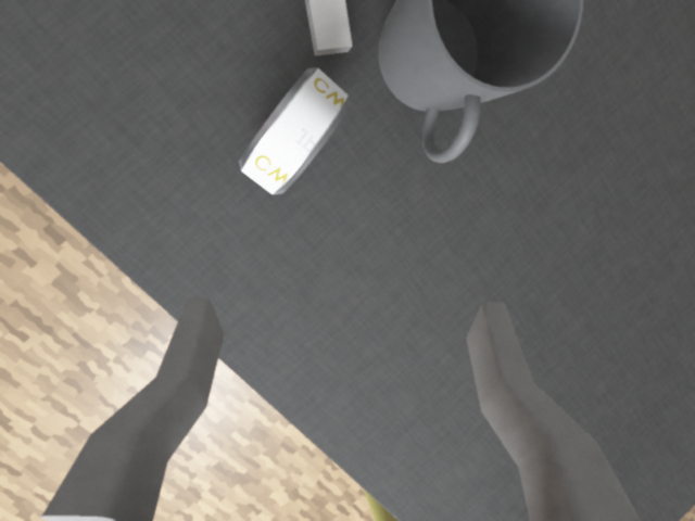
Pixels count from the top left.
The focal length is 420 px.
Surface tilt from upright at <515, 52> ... 3°
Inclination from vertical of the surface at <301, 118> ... 86°
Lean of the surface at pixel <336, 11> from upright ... 90°
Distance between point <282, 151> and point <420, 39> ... 10.5 cm
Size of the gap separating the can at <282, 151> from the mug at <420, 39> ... 4.2 cm
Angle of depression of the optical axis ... 73°
